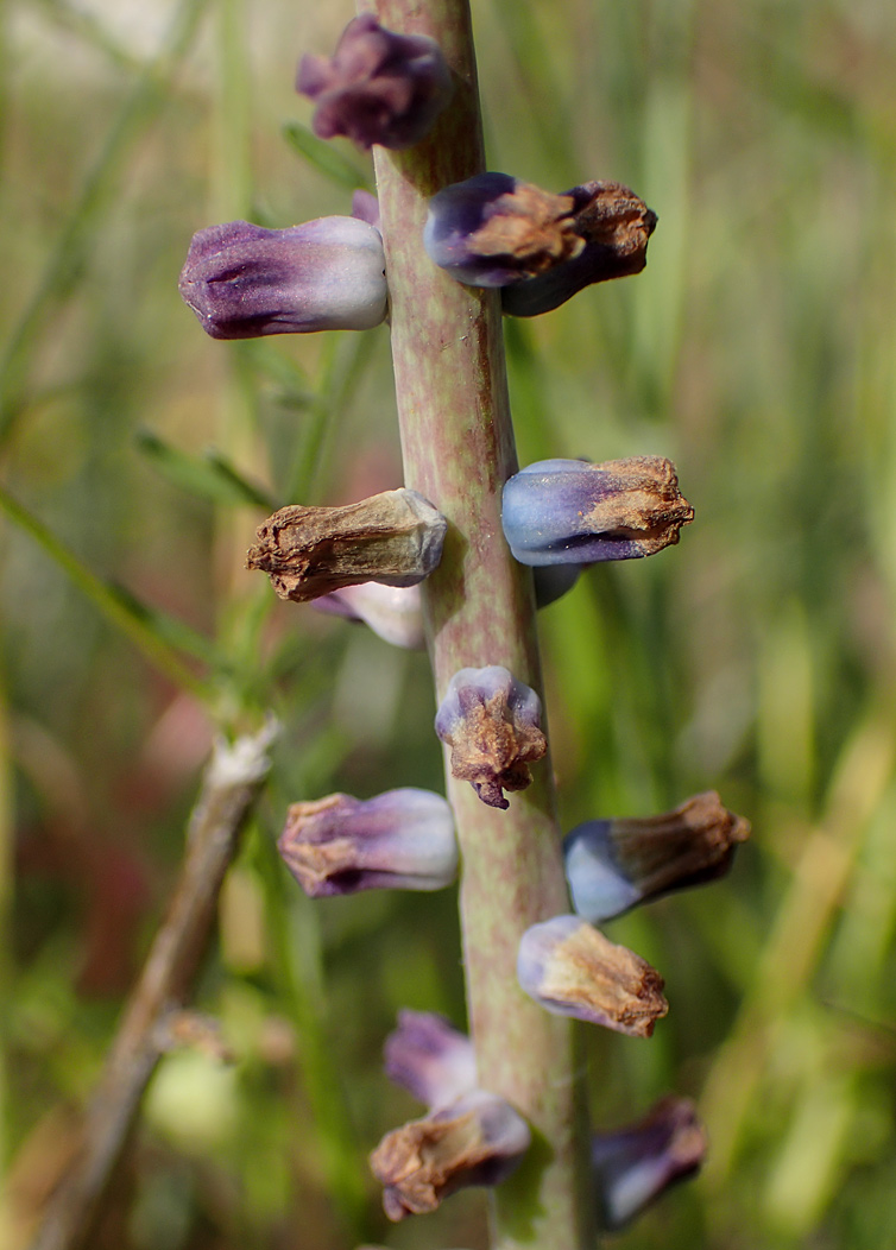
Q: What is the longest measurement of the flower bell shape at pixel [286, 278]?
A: 0.010 m
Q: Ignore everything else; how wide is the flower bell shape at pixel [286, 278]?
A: 0.005 m
